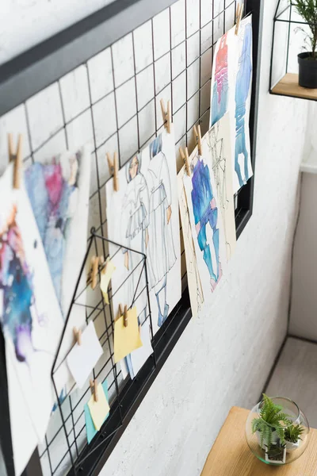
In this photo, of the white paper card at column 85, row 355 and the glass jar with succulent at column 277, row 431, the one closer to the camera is the white paper card.
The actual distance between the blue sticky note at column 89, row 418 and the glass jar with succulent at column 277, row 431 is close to 0.48 m.
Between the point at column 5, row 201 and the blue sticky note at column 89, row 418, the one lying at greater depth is the blue sticky note at column 89, row 418.
